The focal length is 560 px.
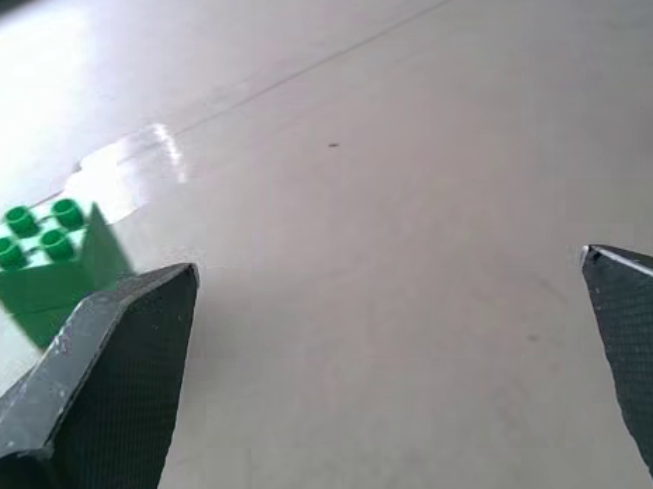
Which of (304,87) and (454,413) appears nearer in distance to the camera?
(454,413)

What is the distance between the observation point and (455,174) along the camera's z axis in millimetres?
237

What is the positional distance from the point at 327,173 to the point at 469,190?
0.207 ft

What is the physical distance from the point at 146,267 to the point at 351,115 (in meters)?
0.128

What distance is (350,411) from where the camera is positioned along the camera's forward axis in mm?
163

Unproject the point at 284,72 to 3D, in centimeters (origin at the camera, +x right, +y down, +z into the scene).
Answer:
(-2.5, -10.1, 32.7)

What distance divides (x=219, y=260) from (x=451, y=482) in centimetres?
12.0

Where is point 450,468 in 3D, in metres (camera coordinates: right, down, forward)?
(0.033, 0.060, 0.146)

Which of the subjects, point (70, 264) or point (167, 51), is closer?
point (70, 264)

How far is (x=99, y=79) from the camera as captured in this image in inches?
14.05

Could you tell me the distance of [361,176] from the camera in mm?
245

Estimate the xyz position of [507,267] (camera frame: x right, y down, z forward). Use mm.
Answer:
(64, 8, 195)

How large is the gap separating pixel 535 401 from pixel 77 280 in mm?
144

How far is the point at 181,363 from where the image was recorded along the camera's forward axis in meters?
0.094

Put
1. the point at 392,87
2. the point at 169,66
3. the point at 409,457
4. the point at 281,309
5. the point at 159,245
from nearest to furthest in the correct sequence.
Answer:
the point at 409,457 → the point at 281,309 → the point at 159,245 → the point at 392,87 → the point at 169,66

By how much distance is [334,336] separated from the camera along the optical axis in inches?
7.21

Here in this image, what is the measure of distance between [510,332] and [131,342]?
13.2cm

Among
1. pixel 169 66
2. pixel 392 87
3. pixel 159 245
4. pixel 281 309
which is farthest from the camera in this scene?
pixel 169 66

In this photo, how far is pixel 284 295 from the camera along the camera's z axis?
20.0cm

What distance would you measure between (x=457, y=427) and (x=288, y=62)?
9.90 inches

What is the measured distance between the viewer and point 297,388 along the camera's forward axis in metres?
0.171

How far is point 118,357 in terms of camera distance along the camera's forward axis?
0.070 m

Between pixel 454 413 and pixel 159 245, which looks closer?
pixel 454 413
